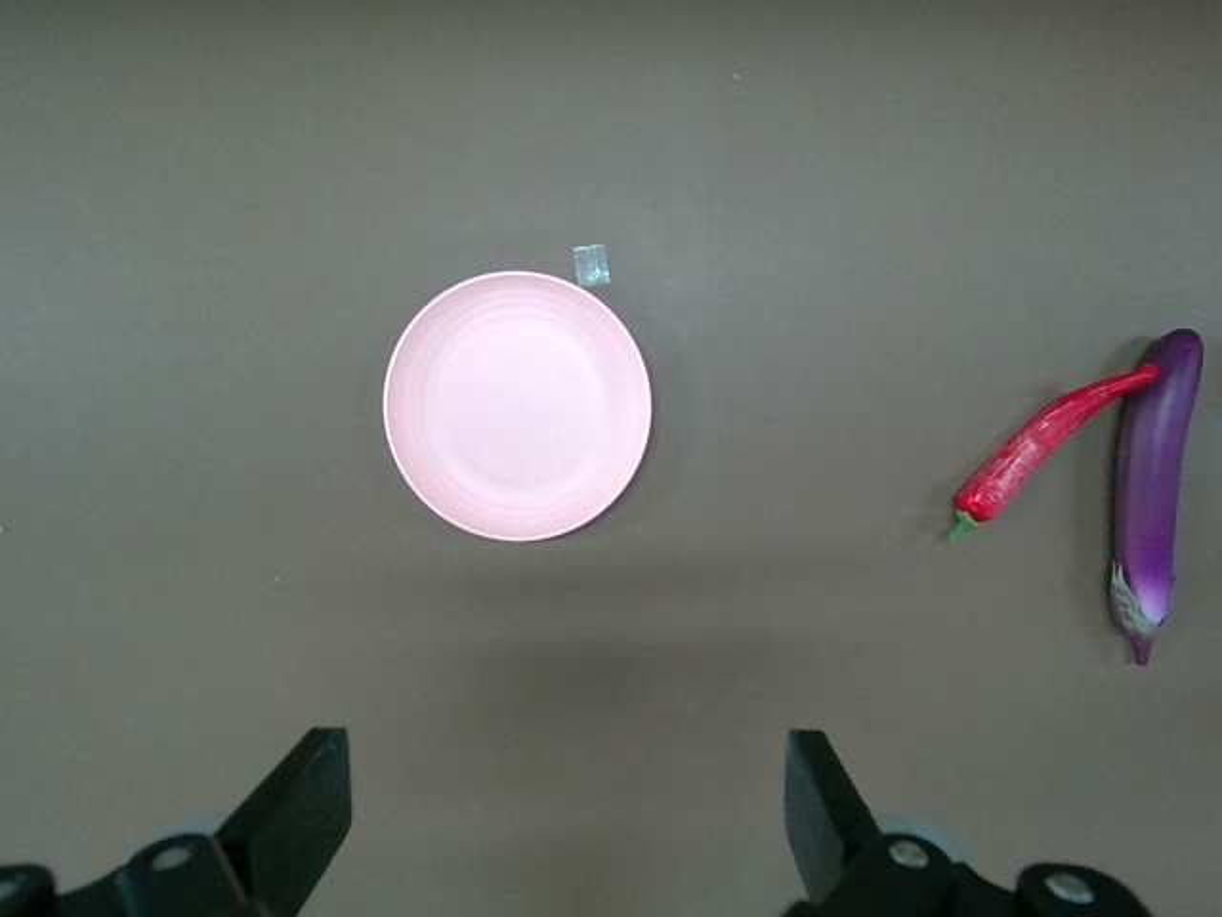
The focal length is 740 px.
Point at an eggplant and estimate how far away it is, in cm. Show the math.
Position in the image: (1159, 409)
Edge pixels: (1129, 639), (1169, 332)
Size in pixels = sqrt((1169 - 1129)**2 + (639 - 332)**2) = 310 px
Actual size ~ 22.9 cm
Distance = focal length * actual size / size in pixels = 740 * 22.9 / 310 = 54.7 cm
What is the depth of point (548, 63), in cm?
54.2
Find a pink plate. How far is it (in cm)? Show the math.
Position in the image: (516, 400)
Edge pixels: (517, 272), (517, 539)
Size in pixels = 539 - 272 = 267 px
Actual size ~ 19.6 cm
Distance = focal length * actual size / size in pixels = 740 * 19.6 / 267 = 54.3 cm
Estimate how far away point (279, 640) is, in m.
0.588
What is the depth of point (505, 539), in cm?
54.8
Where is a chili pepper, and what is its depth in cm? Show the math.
Position in the image: (990, 488)
Edge pixels: (957, 515), (1120, 374)
Size in pixels = sqrt((1120 - 957)**2 + (515 - 374)**2) = 216 px
Actual size ~ 15.1 cm
Distance = focal length * actual size / size in pixels = 740 * 15.1 / 216 = 51.7 cm
